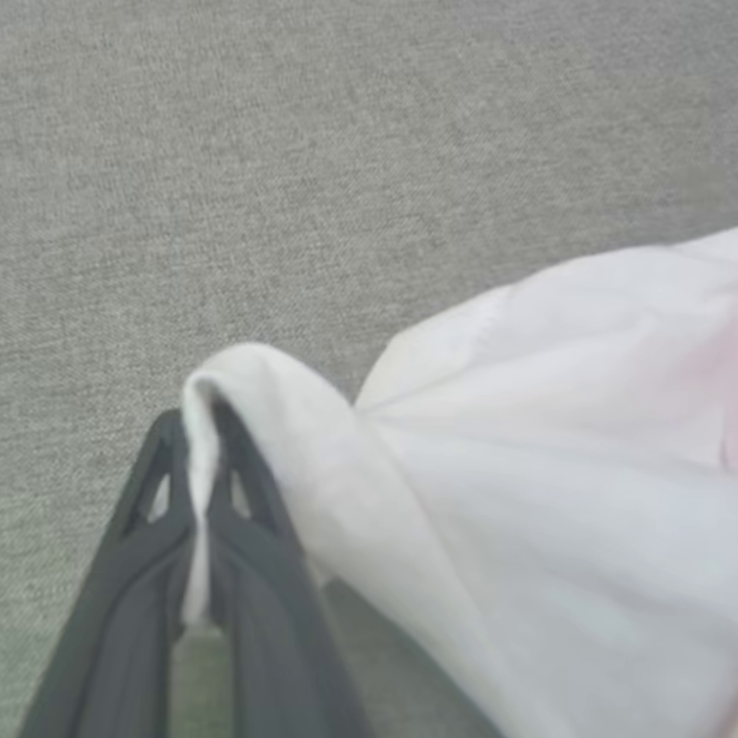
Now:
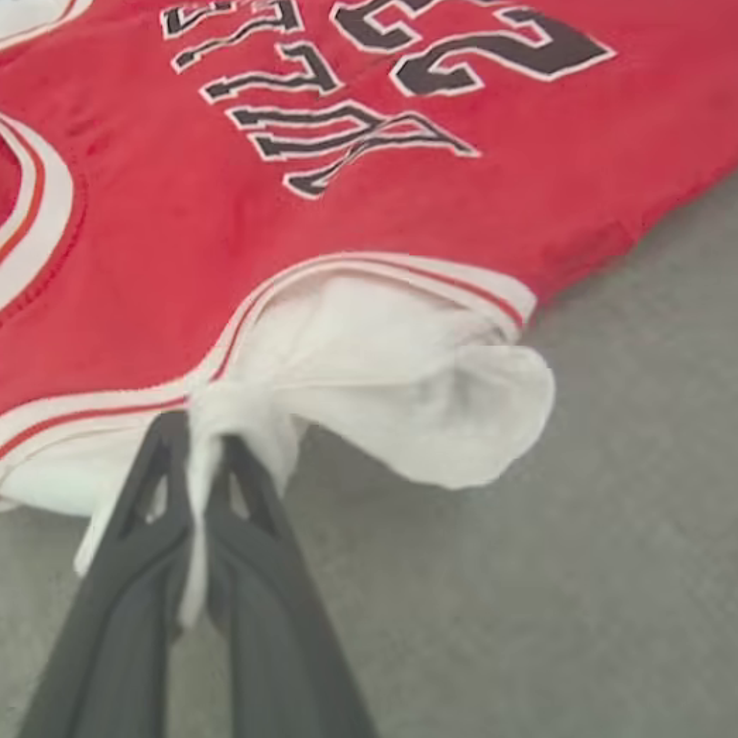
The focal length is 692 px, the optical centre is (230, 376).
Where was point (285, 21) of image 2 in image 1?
out of view
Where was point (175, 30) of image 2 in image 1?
out of view
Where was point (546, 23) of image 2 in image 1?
out of view
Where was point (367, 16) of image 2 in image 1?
out of view
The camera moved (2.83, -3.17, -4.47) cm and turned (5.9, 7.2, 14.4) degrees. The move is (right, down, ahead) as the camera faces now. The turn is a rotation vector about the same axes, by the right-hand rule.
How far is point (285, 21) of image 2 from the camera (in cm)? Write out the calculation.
Same point in image 1: out of view, so can't triangulate
Depth ≈ 31.0 cm
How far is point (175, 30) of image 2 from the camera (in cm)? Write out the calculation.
Same point in image 1: out of view, so can't triangulate
Depth ≈ 31.1 cm
